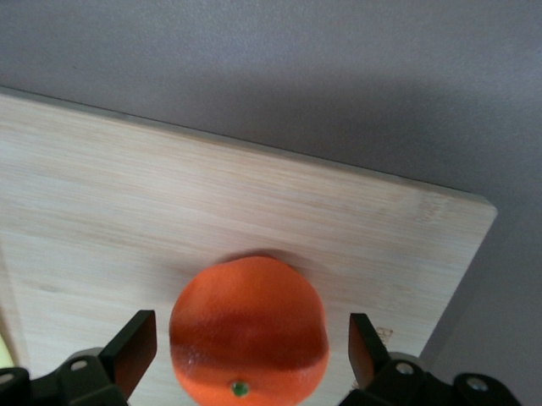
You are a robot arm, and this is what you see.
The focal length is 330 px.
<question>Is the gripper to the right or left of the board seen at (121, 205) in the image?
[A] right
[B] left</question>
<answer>A</answer>
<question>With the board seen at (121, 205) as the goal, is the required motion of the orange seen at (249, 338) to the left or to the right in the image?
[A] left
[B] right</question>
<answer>A</answer>
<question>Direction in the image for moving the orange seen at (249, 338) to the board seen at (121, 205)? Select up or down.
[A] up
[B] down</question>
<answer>A</answer>
